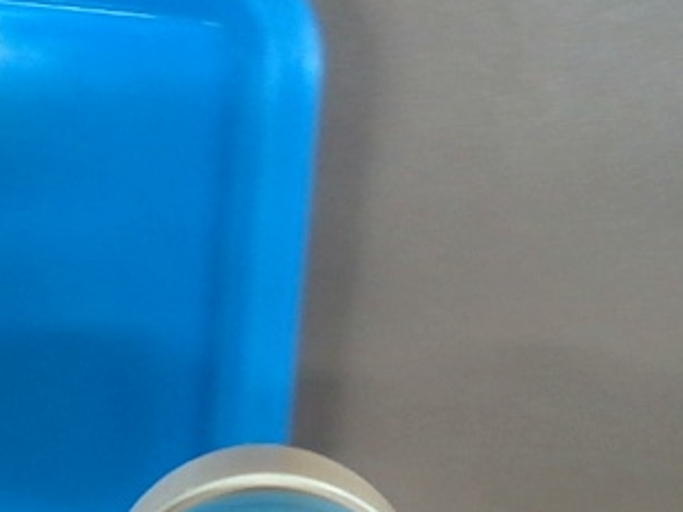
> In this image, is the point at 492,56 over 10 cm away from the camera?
yes
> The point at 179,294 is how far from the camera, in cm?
Looks like 27.3 cm.
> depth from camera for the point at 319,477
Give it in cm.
14.8 cm.
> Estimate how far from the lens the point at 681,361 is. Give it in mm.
I'd estimate 282 mm.
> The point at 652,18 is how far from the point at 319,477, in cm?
About 18.3 cm apart.
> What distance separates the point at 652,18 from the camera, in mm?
Roughly 259 mm from the viewpoint.
